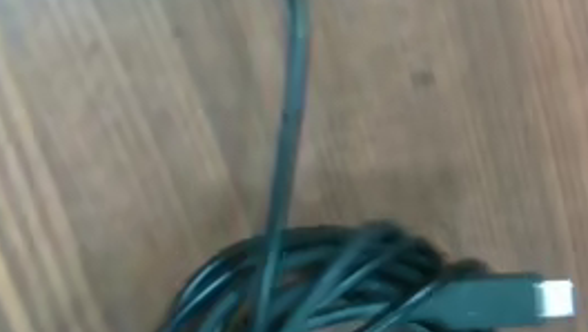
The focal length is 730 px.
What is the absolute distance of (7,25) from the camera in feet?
0.46

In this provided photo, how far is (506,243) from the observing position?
198 millimetres

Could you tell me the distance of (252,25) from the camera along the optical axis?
162 mm

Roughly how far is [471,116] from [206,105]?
0.225ft

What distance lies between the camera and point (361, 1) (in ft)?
0.56

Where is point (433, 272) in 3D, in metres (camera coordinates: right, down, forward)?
(0.031, 0.025, 0.169)

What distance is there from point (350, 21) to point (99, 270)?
0.263 feet

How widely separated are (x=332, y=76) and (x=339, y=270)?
0.04 m

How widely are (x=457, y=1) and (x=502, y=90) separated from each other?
0.03 meters

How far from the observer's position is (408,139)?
7.16 inches

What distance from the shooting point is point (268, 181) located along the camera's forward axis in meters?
0.17

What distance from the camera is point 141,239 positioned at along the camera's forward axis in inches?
6.18

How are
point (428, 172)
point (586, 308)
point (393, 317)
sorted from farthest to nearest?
point (586, 308) > point (428, 172) > point (393, 317)

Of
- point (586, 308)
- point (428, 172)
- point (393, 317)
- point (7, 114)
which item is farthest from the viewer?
point (586, 308)

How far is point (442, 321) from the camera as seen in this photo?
6.57 inches

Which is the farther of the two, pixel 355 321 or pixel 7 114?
pixel 355 321

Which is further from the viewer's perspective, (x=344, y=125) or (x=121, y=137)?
(x=344, y=125)

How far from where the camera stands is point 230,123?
16.3cm

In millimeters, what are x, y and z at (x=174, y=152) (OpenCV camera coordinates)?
(-26, -3, 158)

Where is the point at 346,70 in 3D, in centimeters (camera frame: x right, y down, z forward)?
(1.1, -2.2, 17.3)

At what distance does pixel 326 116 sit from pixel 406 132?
0.071ft

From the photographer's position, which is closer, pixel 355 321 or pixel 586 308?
pixel 355 321

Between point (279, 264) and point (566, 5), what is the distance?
100 mm
